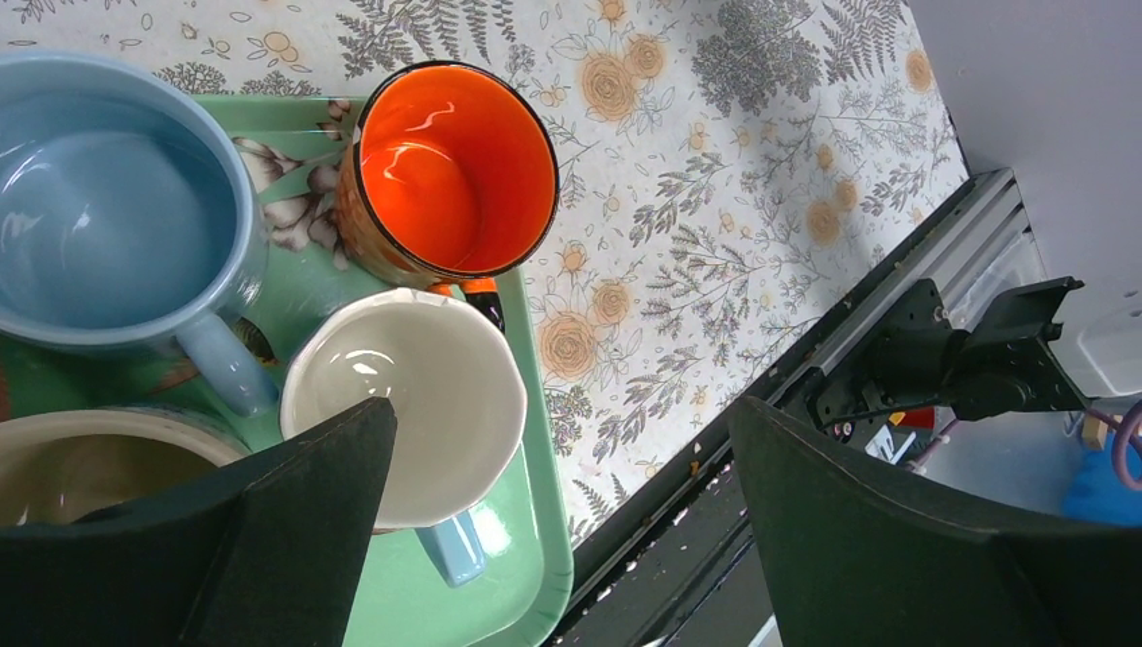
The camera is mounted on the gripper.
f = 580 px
Input: The blue mug seen at (132, 235) from the orange mug seen at (450, 169), distance?
Output: Just about 0.148 metres.
Input: Roughly how long would you say the blue handle seen at (240, 380) is?
Output: I'd say 0.040 metres.
